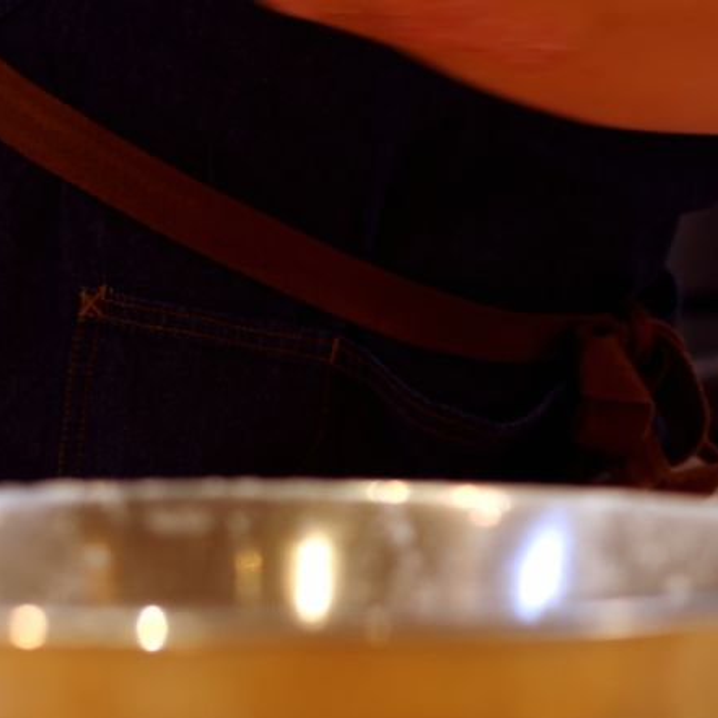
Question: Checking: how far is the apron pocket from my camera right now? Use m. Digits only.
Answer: 1.40

